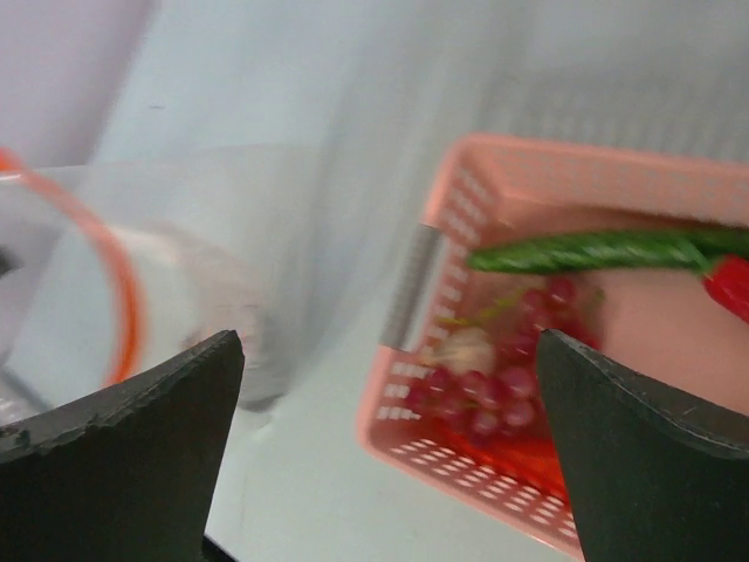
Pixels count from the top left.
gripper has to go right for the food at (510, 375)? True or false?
True
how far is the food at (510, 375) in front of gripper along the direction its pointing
About 6.7 centimetres
